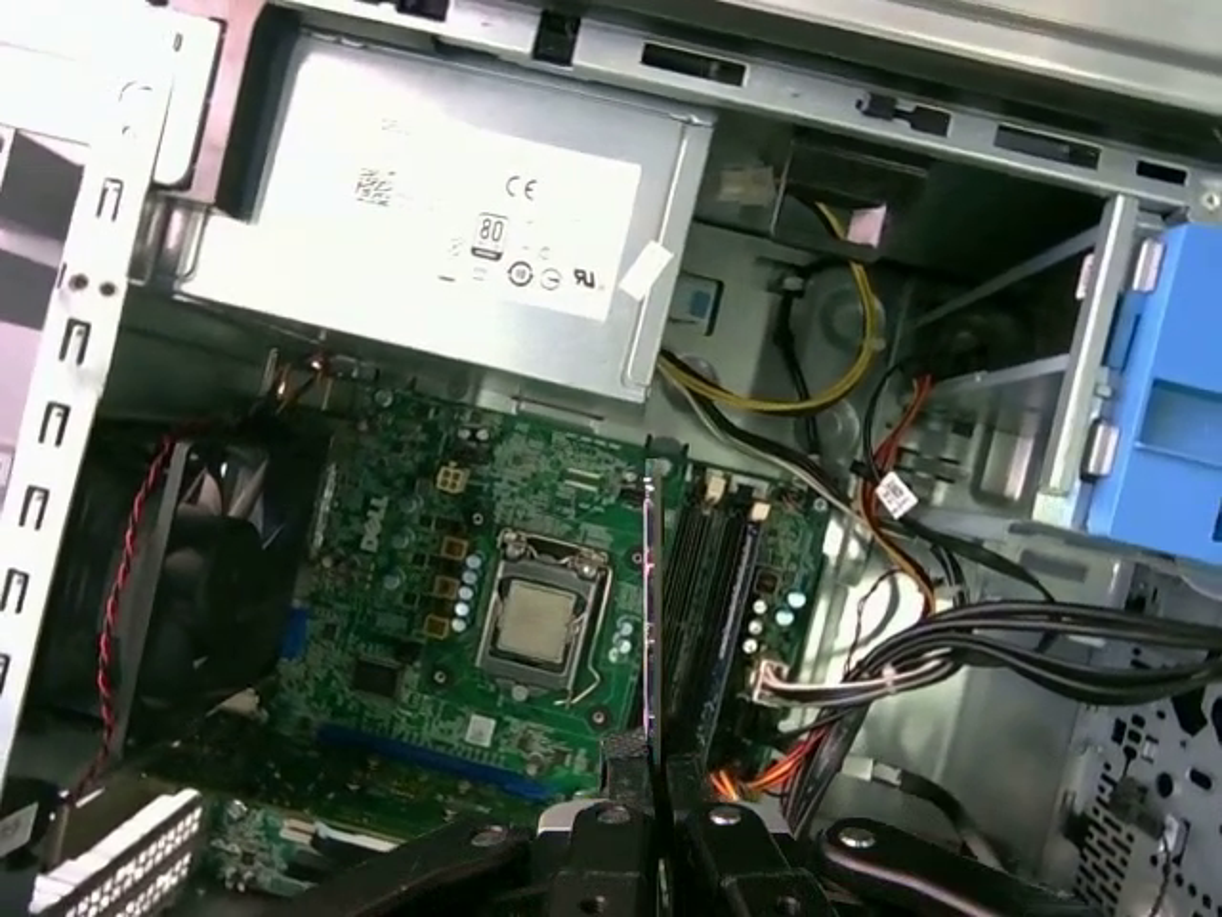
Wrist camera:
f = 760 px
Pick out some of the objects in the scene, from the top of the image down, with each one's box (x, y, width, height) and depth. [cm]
- metal computer case: [0, 0, 1216, 823]; 19.3 cm
- yellow cable: [661, 204, 217, 209]; 30.2 cm
- blue plastic drive bracket: [1086, 225, 136, 340]; 18.5 cm
- black cable bundle: [771, 262, 50, 193]; 34.8 cm
- black cable bundle: [668, 353, 180, 149]; 33.6 cm
- black cable bundle: [861, 363, 195, 239]; 26.5 cm
- green motherboard: [271, 390, 380, 409]; 33.9 cm
- black cooling fan: [36, 426, 289, 323]; 24.2 cm
- silver CPU processor: [477, 529, 134, 164]; 33.9 cm
- black cable bundle: [768, 602, 454, 235]; 27.3 cm

